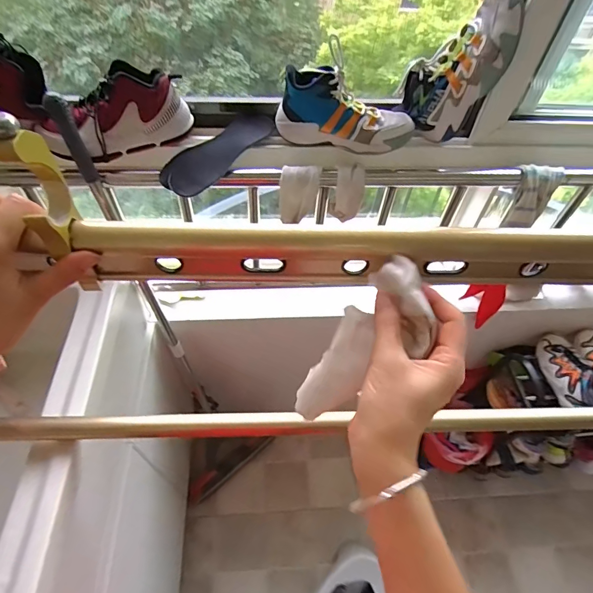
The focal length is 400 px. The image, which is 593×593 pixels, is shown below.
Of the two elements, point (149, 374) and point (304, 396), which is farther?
point (149, 374)

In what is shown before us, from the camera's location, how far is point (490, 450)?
1168mm

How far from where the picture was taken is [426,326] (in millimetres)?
281

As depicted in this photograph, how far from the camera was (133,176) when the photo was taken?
0.759 m

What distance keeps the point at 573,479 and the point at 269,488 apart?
1.024m

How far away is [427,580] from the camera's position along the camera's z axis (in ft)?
0.777

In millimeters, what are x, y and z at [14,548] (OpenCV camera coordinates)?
(-318, 283, 445)

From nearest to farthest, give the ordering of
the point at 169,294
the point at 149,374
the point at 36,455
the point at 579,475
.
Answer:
the point at 36,455, the point at 149,374, the point at 169,294, the point at 579,475

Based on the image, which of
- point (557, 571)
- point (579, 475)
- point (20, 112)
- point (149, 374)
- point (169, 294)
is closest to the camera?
point (20, 112)

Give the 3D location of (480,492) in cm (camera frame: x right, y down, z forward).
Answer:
(61.8, 65.8, 133.0)

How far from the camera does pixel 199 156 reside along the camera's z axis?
697mm

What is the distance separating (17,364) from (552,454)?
1402mm

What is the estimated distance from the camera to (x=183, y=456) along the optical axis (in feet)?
4.252

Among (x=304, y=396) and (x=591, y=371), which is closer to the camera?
(x=304, y=396)

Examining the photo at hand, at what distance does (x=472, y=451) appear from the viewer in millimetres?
1119

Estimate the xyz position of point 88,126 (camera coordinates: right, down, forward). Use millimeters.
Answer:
(-336, -274, 639)

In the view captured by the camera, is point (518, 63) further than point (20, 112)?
Yes

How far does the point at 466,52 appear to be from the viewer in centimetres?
63.4

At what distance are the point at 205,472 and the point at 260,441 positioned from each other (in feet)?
0.662

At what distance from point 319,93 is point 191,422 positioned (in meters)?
0.546

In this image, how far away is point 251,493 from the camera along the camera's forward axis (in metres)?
1.282

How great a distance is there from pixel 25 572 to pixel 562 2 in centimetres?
103.8

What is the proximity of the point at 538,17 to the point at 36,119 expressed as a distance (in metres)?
0.798
